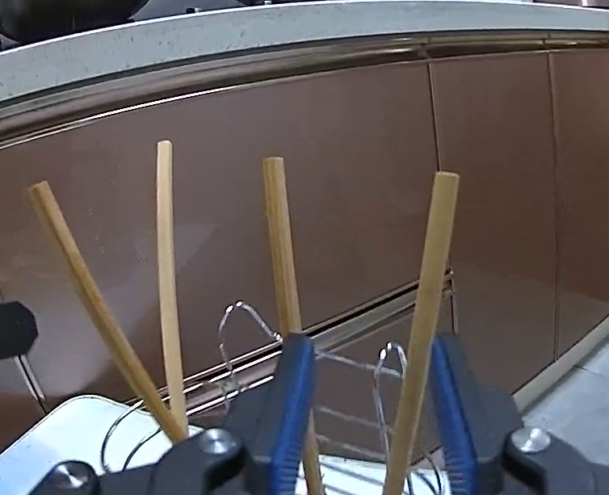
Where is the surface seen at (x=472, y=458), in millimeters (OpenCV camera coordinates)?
(27, 36, 75)

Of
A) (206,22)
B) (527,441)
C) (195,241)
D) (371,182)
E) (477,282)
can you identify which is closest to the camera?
(527,441)

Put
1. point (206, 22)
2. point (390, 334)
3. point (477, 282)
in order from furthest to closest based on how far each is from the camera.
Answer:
point (477, 282), point (390, 334), point (206, 22)

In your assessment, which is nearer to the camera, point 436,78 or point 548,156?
point 436,78

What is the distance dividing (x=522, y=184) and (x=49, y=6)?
0.762m

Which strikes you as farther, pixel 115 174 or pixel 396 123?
pixel 396 123

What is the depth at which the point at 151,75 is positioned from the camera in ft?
1.450

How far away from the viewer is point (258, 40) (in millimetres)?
476

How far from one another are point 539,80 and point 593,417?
681 mm

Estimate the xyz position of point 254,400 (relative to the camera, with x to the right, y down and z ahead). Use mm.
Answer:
(-10, 31, 96)

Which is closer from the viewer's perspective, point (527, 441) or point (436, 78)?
point (527, 441)

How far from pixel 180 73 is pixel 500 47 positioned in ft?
1.580

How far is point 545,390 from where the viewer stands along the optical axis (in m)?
0.941

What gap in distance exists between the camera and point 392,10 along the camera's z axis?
1.776 ft

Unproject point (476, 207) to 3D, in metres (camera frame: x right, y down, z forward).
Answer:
(0.252, -0.057, 0.698)

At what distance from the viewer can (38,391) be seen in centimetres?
45.4

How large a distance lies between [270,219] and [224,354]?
0.382 metres

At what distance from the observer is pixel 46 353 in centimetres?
45.2

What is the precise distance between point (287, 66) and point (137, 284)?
0.276 m

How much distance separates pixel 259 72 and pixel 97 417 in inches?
15.14

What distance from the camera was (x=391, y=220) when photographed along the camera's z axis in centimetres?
62.3

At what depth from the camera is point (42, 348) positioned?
0.449 metres

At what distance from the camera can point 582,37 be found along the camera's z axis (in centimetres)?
76.4
